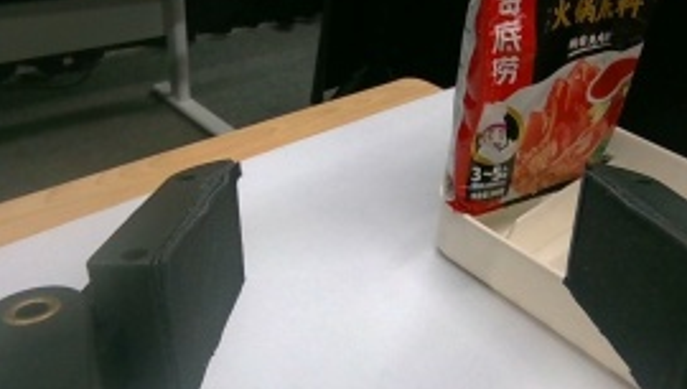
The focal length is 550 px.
How far away does the spot at pixel column 464, row 219 sit from the point where this was shot? Use metres. Digits only.

0.37

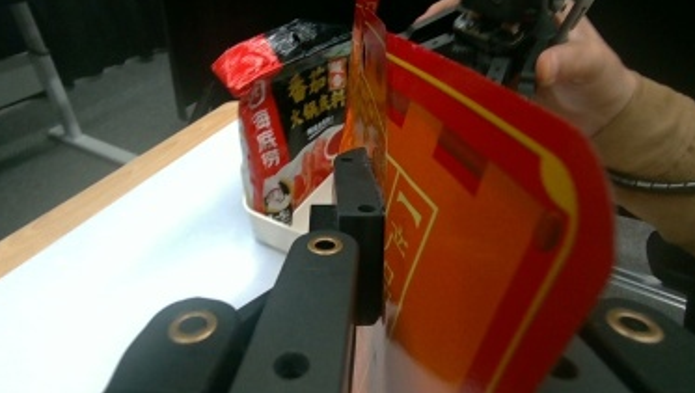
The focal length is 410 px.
How far away does the spot at pixel column 453, row 36 sit from the point where this was shot? Use metres. Digits only.

0.28

